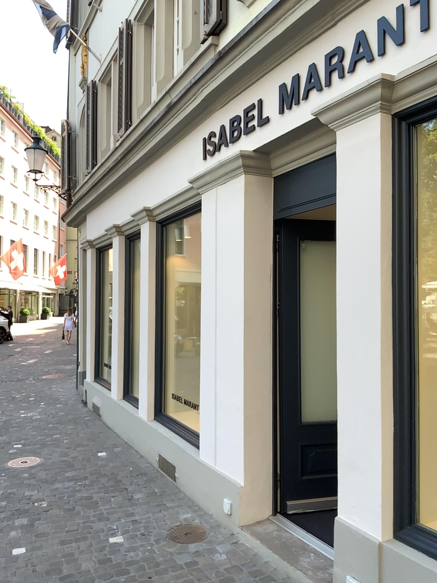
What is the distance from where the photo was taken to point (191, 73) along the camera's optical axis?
12.8 feet

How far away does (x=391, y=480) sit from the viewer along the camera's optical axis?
2.34 m

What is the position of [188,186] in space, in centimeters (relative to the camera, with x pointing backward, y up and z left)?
(-420, 89, 26)

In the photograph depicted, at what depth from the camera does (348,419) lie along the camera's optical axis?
2.48m

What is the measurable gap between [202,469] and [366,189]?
2585 millimetres

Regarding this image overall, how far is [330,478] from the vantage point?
3.65 meters

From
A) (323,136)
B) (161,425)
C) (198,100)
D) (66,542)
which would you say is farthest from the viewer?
(161,425)

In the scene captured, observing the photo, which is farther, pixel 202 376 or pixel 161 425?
pixel 161 425

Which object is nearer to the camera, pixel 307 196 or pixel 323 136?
pixel 323 136

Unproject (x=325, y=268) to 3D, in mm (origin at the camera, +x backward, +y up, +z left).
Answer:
(-3838, 166, -835)

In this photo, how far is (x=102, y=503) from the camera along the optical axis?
3971 mm

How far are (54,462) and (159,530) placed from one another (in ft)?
6.42

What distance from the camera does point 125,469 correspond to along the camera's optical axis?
4781 millimetres

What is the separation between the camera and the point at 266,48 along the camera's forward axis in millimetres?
3023

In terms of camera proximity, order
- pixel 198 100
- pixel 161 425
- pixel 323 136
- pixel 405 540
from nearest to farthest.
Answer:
pixel 405 540, pixel 323 136, pixel 198 100, pixel 161 425

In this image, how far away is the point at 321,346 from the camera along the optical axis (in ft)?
12.5

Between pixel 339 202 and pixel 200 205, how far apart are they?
178 cm

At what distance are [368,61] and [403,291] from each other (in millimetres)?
1149

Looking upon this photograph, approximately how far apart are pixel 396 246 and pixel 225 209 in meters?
1.58

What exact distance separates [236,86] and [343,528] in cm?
289

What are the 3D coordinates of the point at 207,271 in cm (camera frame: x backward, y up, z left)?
(-376, 14, 9)

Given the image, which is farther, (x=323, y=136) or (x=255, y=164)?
(x=255, y=164)

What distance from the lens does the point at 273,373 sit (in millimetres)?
3609
